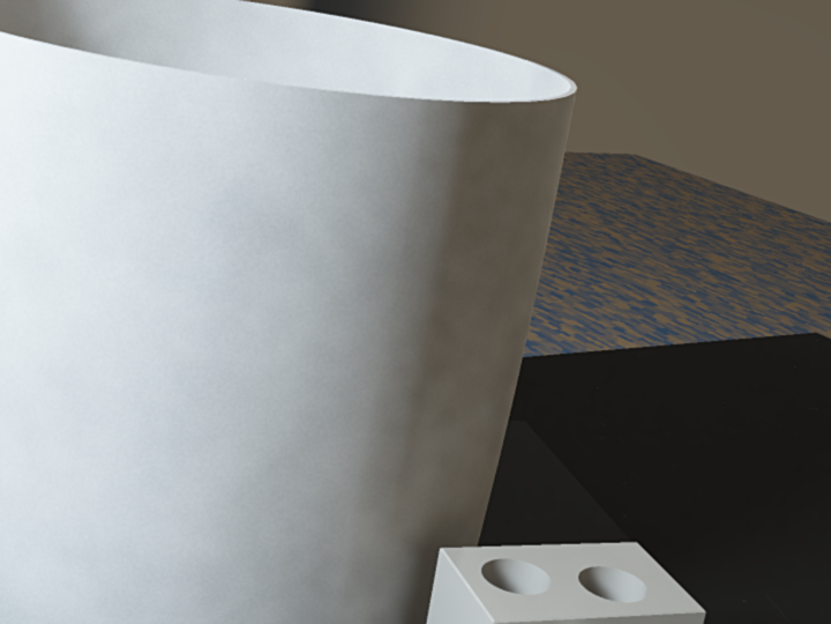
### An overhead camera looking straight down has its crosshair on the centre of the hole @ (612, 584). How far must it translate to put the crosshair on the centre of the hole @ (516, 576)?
3 centimeters.

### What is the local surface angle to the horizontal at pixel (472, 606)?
89 deg.

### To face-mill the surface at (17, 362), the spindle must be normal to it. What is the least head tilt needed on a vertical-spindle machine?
88 deg.

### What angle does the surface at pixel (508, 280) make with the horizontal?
89 deg.

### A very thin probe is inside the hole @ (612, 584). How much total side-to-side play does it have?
2 centimeters.

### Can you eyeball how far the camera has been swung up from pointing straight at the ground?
73 deg.

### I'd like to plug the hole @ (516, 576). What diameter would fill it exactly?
2 centimeters.

